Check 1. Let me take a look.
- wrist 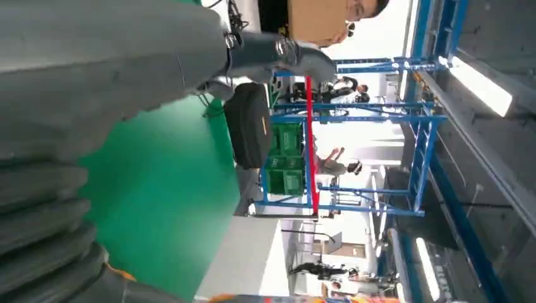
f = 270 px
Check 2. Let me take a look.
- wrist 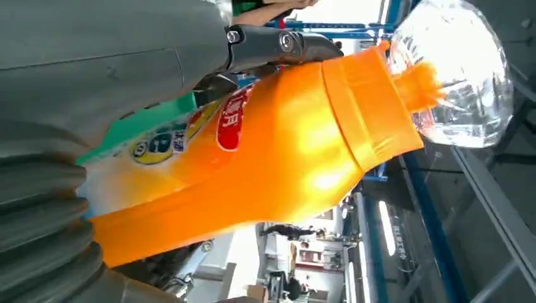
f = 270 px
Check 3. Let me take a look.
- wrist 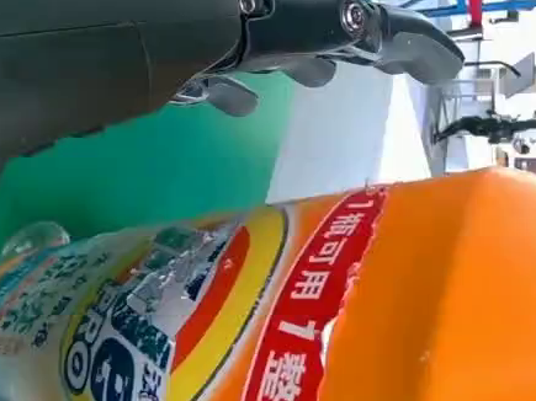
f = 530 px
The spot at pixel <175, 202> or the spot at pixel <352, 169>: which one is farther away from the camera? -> The spot at pixel <352, 169>
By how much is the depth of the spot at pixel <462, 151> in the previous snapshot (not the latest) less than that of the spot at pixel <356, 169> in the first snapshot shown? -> 73.7 inches
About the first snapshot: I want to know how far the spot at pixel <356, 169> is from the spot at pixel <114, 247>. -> 159.3 inches
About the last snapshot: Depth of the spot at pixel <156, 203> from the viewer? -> 21.7 inches
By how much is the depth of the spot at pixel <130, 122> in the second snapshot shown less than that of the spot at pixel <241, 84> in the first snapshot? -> 14.9 inches
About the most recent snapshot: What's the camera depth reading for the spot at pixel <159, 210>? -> 21.8 inches
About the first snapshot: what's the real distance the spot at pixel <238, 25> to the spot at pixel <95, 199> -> 26.5 inches
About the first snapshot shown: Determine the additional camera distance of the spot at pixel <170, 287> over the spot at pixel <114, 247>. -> 6.0 inches
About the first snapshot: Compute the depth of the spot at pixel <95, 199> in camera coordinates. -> 14.9 inches
